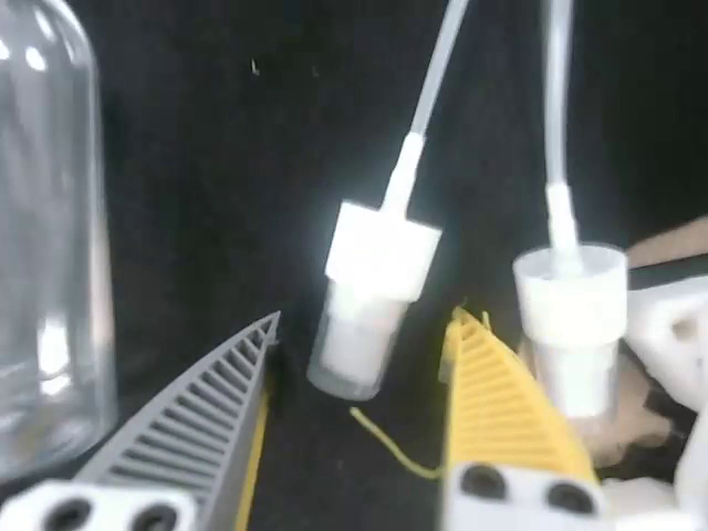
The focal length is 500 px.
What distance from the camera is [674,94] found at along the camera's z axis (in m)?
0.131

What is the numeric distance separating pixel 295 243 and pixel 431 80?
56 mm

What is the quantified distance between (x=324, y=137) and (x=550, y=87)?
0.195 feet

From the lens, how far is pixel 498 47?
13.2 cm

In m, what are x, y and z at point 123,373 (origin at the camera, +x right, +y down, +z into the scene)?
(-0.059, 0.031, 0.136)

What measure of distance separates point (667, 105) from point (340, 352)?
0.349ft

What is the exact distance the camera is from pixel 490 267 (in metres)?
0.132

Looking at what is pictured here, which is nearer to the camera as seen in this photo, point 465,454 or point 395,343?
point 465,454

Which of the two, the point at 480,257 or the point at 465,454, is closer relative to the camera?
the point at 465,454

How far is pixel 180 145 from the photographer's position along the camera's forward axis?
134 mm

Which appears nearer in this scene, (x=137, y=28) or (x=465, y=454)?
(x=465, y=454)

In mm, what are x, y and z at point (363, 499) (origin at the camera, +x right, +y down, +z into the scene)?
(6, 65, 137)

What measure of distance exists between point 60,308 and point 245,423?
69 mm

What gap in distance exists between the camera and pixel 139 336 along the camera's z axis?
136mm

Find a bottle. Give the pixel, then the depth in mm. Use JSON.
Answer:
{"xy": [44, 245], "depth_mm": 132}

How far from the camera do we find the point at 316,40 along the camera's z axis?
0.132 m

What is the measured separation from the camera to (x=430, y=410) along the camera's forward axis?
0.135 m

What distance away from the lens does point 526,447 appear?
0.087 m
